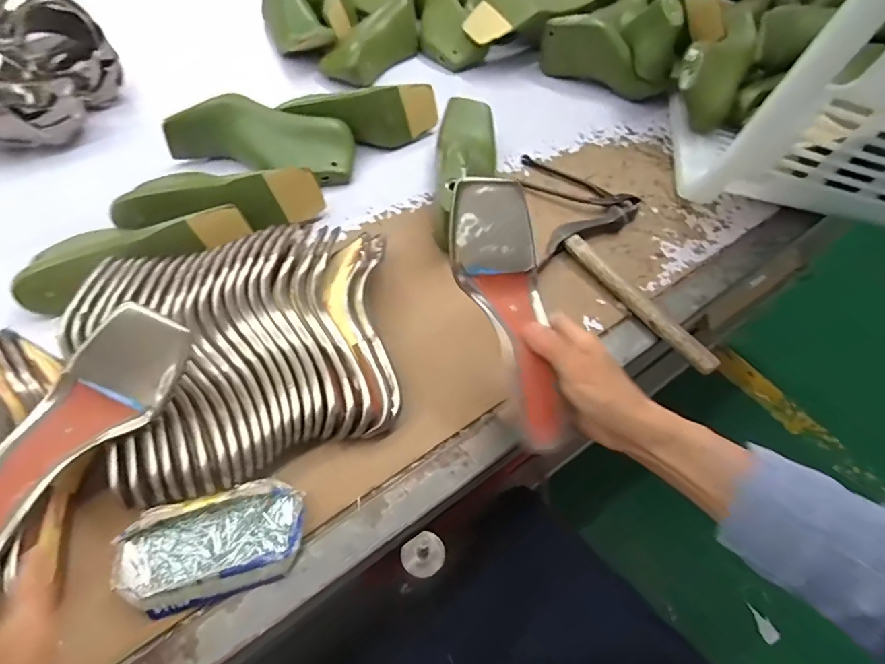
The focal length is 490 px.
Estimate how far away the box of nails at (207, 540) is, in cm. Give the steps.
Edge pixels: (111, 578), (304, 516)
Physical span across the line of sight ~ 15.9 cm
Span in the image = sqrt((304 - 111)**2 + (578 - 516)**2) = 203 px
Distance = focal length * physical span / span in the image = 490 * 15.9 / 203 = 38.4 cm
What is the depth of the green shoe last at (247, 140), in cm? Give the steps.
Edge pixels: (163, 121), (354, 155)
Physical span across the line of sight ~ 24.9 cm
Span in the image = sqrt((354 - 163)**2 + (155 - 121)**2) = 194 px
Distance = focal length * physical span / span in the image = 490 * 24.9 / 194 = 62.9 cm
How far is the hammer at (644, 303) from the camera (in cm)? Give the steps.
Edge pixels: (565, 238), (714, 371)
Physical span across the line of sight ~ 22.8 cm
Span in the image = sqrt((714 - 565)**2 + (371 - 238)**2) = 200 px
Distance = focal length * physical span / span in the image = 490 * 22.8 / 200 = 55.9 cm
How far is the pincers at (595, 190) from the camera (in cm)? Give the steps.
Edge pixels: (521, 158), (640, 203)
Physical span across the line of sight ~ 17.1 cm
Span in the image = sqrt((640 - 521)**2 + (203 - 158)**2) = 127 px
Distance = focal length * physical span / span in the image = 490 * 17.1 / 127 = 66.0 cm
